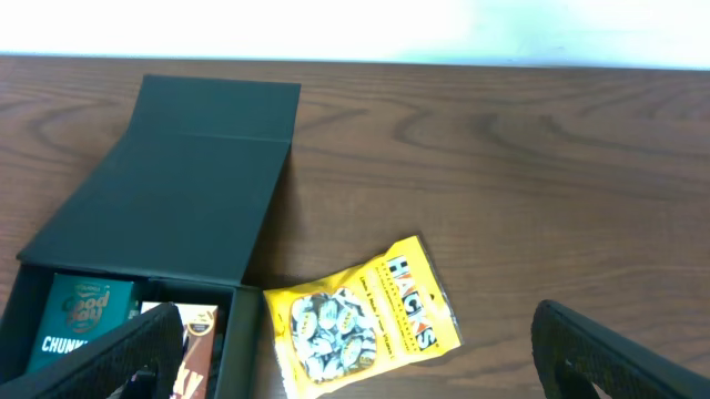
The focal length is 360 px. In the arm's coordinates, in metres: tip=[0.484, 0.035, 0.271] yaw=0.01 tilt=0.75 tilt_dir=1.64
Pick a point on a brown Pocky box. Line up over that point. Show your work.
Brown Pocky box: pixel (198, 315)
Going straight down, the gripper lands at: (366, 319)
Offset right in the picture: about -0.159 m
Offset up in the picture: about 0.003 m
Picture right, in the arm's axes = (cos(yaw), sin(yaw)) = (cos(0.01), sin(0.01)) = (1.000, 0.010)
Picture up, in the arm's axes = (-sin(yaw), cos(yaw)) = (-0.010, 1.000)
Move = offset right * picture right + offset up * picture up = -0.159 * (1.000, 0.010) + 0.003 * (-0.010, 1.000) = (-0.159, 0.001) m
Goal = tip + move = (0.484, 0.035) + (-0.159, 0.001) = (0.325, 0.036) m
Length of the move = sqrt((-0.159)^2 + 0.001^2) = 0.159 m
Lined up before the move (within 0.02 m)? 0.159 >= 0.02, so no
